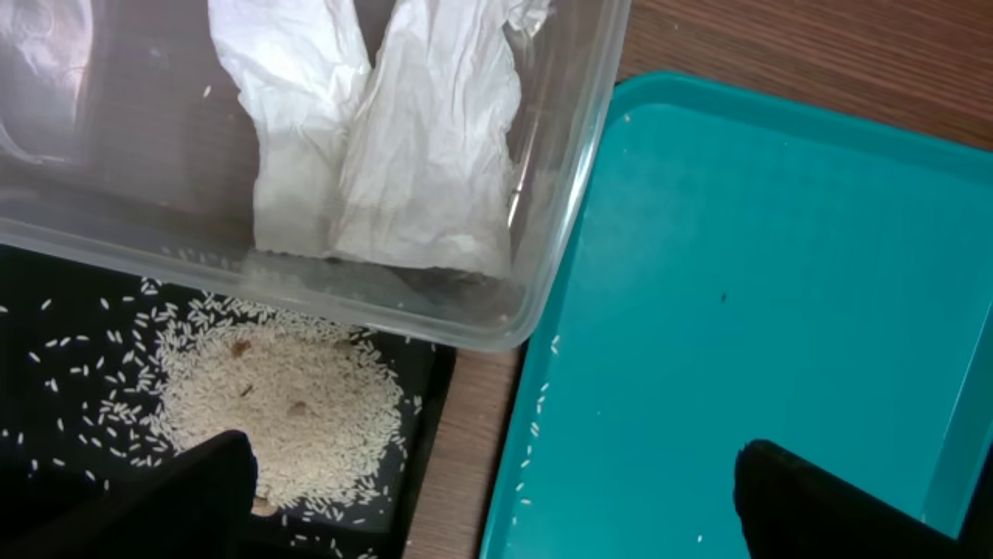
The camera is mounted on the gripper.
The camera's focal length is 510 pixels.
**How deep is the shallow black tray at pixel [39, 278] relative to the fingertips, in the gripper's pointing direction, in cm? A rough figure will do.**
18 centimeters

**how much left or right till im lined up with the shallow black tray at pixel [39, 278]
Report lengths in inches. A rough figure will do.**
left 10 inches

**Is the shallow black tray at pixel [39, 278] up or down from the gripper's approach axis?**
down

